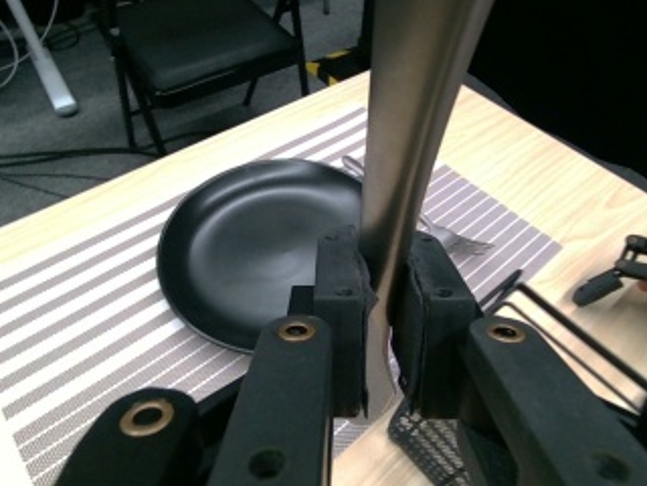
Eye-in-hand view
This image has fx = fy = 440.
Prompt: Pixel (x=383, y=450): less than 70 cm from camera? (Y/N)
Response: Y.

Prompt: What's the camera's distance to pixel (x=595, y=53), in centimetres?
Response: Roughly 60.7 cm.

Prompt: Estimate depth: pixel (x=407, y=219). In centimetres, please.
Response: Roughly 8.0 cm.

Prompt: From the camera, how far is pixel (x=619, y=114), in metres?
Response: Roughly 0.626 m.

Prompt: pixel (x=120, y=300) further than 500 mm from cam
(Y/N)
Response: N.

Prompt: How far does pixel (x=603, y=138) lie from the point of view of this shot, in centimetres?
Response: Roughly 66.4 cm.

